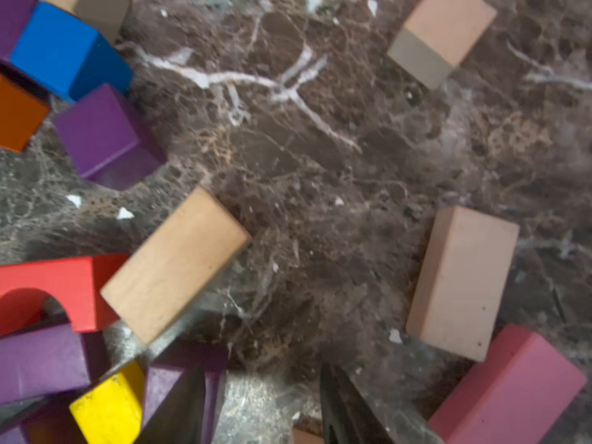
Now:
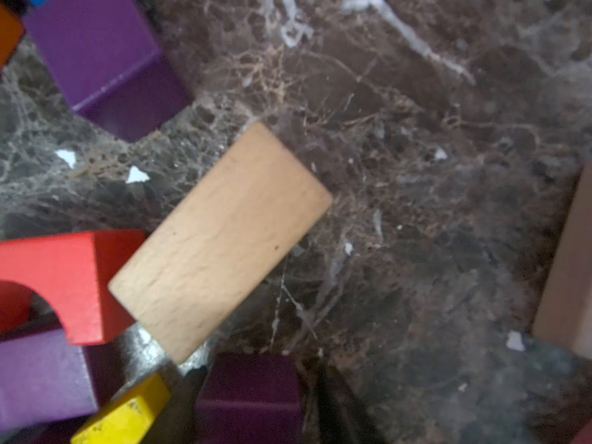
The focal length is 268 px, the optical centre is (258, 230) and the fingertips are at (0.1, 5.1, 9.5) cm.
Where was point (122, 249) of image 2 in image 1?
[111, 267]
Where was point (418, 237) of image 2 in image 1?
[324, 259]
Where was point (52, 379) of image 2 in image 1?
[58, 361]
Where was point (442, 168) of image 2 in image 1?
[340, 211]
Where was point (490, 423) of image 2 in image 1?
[379, 397]
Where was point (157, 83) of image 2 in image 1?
[139, 157]
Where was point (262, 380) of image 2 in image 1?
[205, 359]
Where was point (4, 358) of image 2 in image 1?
[25, 344]
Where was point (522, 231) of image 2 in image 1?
[398, 256]
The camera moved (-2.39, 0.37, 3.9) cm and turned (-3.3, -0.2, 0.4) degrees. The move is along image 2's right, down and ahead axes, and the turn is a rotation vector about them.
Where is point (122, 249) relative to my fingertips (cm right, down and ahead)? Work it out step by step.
Same point in image 1: (111, 267)
Lens distortion: small
Without the rotation = (111, 267) rotated by (3.3, 0.2, -0.4) degrees = (113, 252)
Shift in x = 113 - 122 = -9 px, too small to triangulate
Depth by eye: about 8.5 cm
Right of the camera = (x - centre x) * depth / focal length = (122 - 258) * 8.5 / 268 = -4.3 cm
Down from the camera = (y - centre y) * depth / focal length = (249 - 230) * 8.5 / 268 = 0.6 cm
From the fingertips = (right, down, depth) - fingertips = (-4.3, 0.6, 8.5) - (0.1, 5.1, 9.5) = (-4.4, -4.5, -1.0) cm
If I closed now, would that point be between the fingertips? no
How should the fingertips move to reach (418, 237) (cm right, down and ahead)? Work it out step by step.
Same point in image 1: (324, 259)
Lens distortion: small
Without the rotation = (324, 259) rotated by (3.3, 0.2, -0.4) degrees = (325, 243)
Shift in x = 325 - 418 = -93 px
Pixels from centre = 325 - 258 = 67 px
Depth = (focal length * move right - pixels from centre * move ahead) / shift = (268 * (-2.39) - 67 * 3.9) / (-93) = (-640.52 - 261.3) / (-93) = -901.82 / (-93) = 9.7 cm
Right of the camera = (x - centre x) * depth / focal length = (418 - 258) * 9.7 / 268 = 5.8 cm
Down from the camera = (y - centre y) * depth / focal length = (237 - 230) * 9.7 / 268 = 0.3 cm
From the fingertips = (right, down, depth) - fingertips = (5.8, 0.3, 9.7) - (0.1, 5.1, 9.5) = (5.7, -4.8, 0.2) cm
If I closed now, would that point be between the fingertips? no
